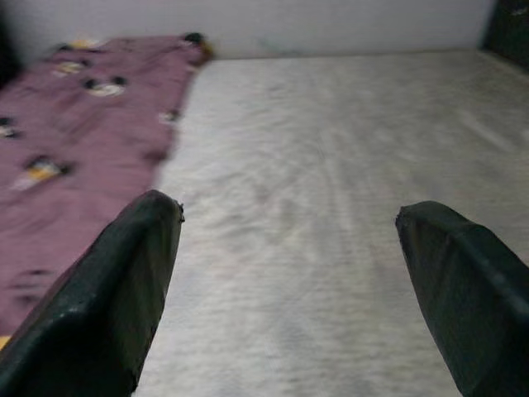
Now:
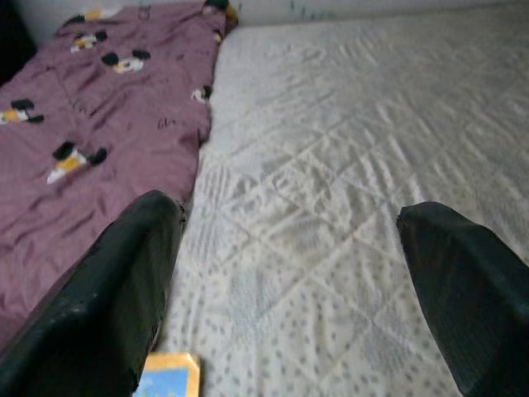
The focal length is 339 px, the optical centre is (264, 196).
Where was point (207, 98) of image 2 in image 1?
[172, 121]
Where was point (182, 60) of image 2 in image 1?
[156, 87]
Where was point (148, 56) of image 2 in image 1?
[126, 83]
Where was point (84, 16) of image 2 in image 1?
[70, 46]
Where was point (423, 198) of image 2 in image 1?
[348, 211]
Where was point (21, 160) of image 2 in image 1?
out of view
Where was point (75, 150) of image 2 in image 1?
[48, 163]
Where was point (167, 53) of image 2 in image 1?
[144, 80]
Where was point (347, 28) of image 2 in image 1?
[311, 64]
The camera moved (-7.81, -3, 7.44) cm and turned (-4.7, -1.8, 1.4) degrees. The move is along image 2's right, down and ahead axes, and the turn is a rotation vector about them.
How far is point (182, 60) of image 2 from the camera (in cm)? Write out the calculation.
In image 1: (156, 87)
Lens distortion: small
With the camera's turn undone = (156, 87) rotated by (4.7, 1.8, -1.4) degrees = (162, 59)
Disparity in x = 162 - 182 = -20 px
Pixels from centre = 162 - 264 = -102 px
Depth = (focal length * move right - pixels from centre * move ahead) / disparity = (339 * (-7.81) - (-102) * 7.44) / (-20) = (-2647.59 - (-758.88)) / (-20) = -1888.71 / (-20) = 94.4 cm
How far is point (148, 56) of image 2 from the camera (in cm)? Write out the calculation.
In image 1: (126, 83)
Lens distortion: small
With the camera's turn undone = (126, 83) rotated by (4.7, 1.8, -1.4) degrees = (131, 56)
Disparity in x = 131 - 148 = -17 px
Pixels from centre = 131 - 264 = -133 px
Depth = (focal length * move right - pixels from centre * move ahead) / disparity = (339 * (-7.81) - (-133) * 7.44) / (-17) = (-2647.59 - (-989.52)) / (-17) = -1658.07 / (-17) = 97.5 cm
